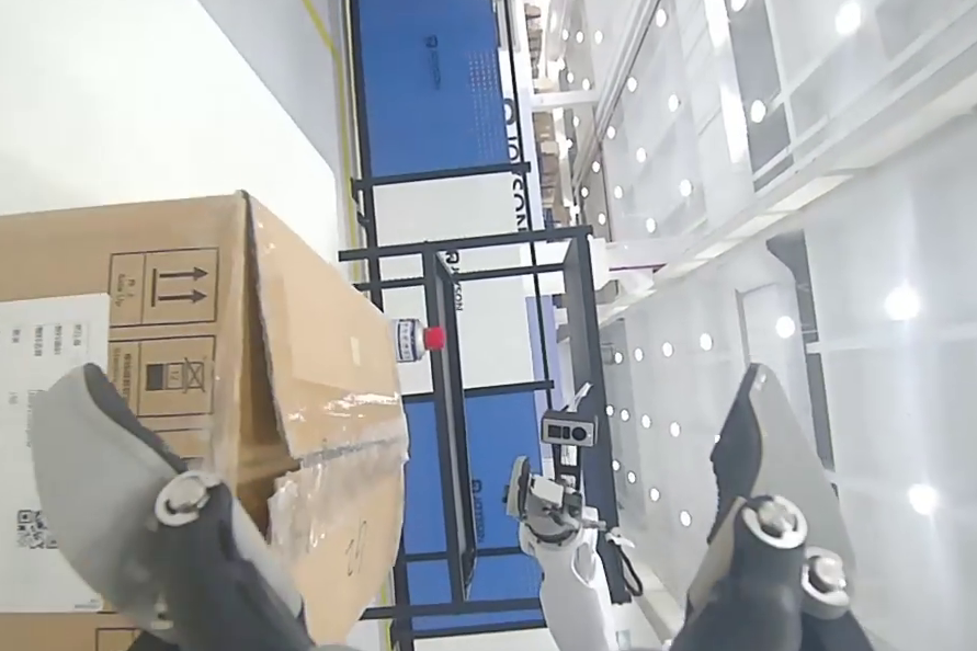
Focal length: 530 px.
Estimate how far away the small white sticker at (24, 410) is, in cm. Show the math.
Real size ≈ 12.5 cm
Edge pixels: (20, 612), (27, 300)
Size in the image = √((27 − 20)² + (612 − 300)²) = 312 px
Distance = focal length × real size ÷ size in the image = 530 × 12.5 ÷ 312 = 21.2 cm
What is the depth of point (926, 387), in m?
3.976
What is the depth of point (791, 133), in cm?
460.8
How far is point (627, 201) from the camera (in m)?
6.731
